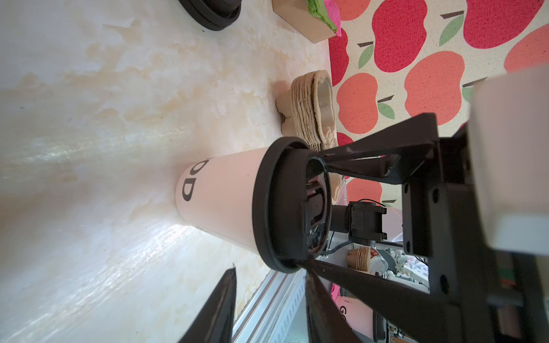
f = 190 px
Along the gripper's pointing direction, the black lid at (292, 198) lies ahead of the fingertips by 2.7 cm.
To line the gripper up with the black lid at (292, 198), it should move 1.4 cm right and 2.6 cm up.
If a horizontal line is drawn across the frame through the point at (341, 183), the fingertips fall below it.
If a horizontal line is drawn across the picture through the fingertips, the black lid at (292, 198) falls above it.
